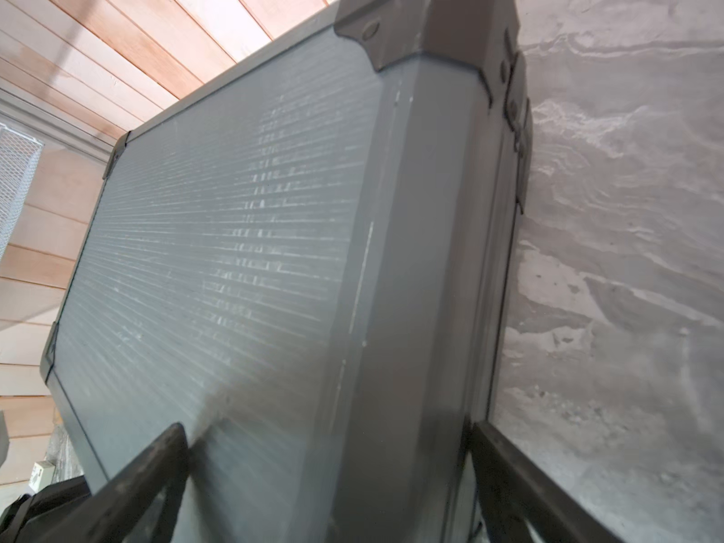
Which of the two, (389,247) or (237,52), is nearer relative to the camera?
(389,247)

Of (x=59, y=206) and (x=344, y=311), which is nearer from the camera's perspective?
(x=344, y=311)

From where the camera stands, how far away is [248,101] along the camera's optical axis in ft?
0.434

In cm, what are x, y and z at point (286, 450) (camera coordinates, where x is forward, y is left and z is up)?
(7.1, 1.8, -4.0)

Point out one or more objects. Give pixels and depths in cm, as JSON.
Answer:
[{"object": "ribbed lid", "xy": [221, 235], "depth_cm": 11.6}]

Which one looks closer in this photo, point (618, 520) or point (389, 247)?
point (389, 247)

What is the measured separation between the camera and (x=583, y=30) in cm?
16.1

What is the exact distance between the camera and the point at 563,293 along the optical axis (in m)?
0.137

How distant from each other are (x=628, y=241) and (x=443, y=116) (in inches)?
4.04

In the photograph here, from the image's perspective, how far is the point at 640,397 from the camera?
0.388 feet

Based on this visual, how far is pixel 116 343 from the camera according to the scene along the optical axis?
0.153m

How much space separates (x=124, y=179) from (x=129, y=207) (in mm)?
43

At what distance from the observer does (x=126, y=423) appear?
123mm

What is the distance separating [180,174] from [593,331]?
207mm

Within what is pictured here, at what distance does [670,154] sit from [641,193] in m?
0.016

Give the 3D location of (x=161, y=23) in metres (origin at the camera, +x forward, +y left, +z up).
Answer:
(0.325, 0.232, 0.267)

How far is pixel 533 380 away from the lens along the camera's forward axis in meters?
0.135

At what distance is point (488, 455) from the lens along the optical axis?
88 millimetres
